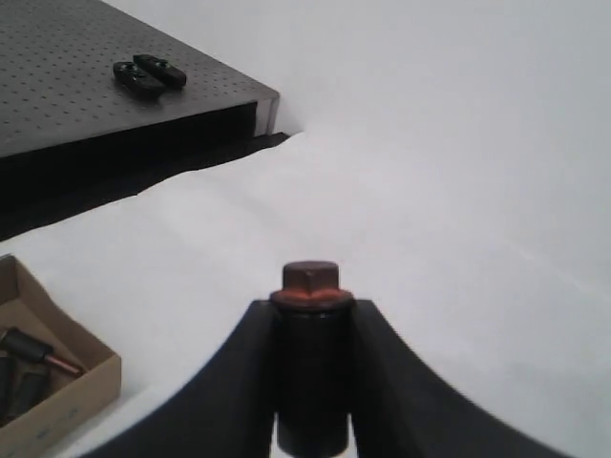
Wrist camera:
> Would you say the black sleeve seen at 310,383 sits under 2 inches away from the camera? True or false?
false
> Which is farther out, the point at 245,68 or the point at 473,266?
the point at 245,68
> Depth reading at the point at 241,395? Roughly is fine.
3 inches
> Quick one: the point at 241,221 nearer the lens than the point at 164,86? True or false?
true
